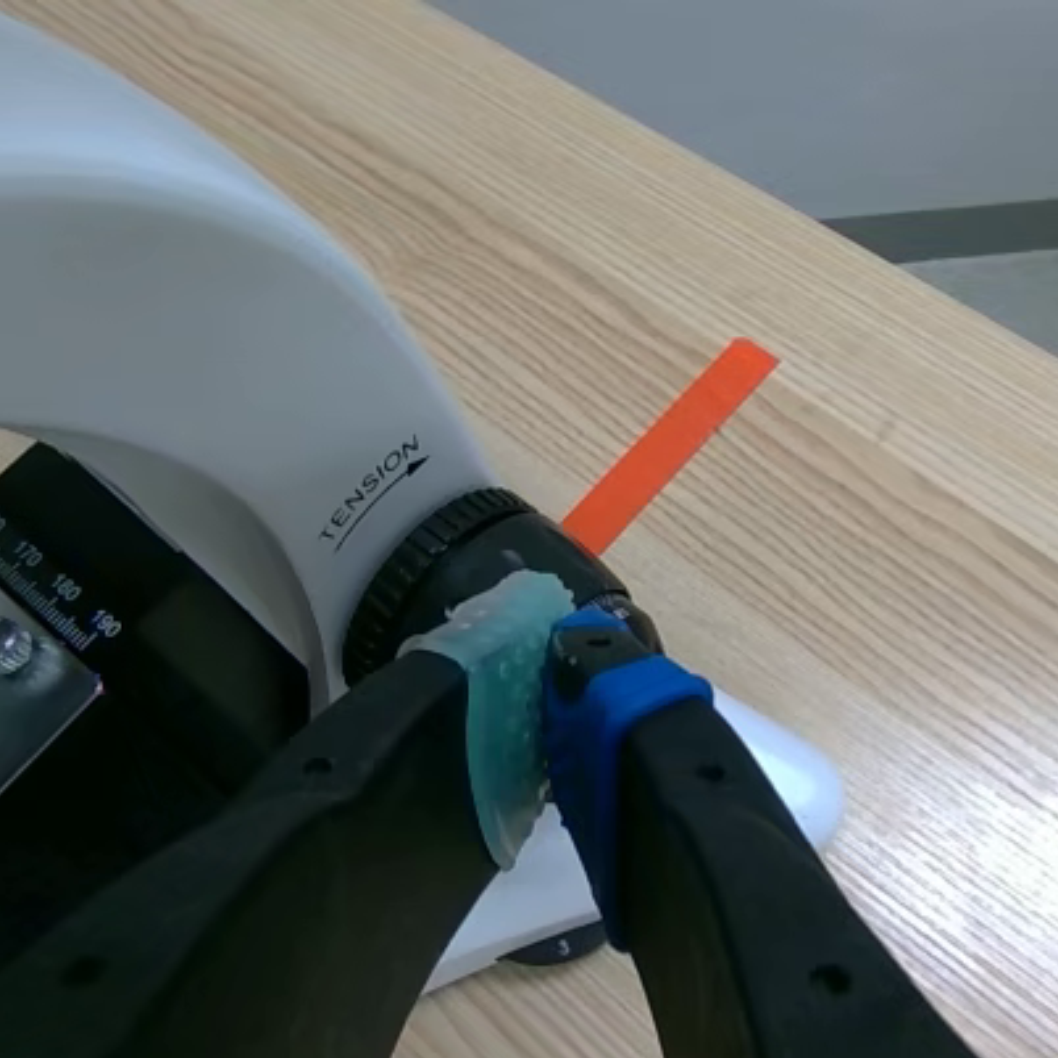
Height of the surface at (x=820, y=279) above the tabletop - 0.0 centimeters
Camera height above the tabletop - 33.6 centimeters
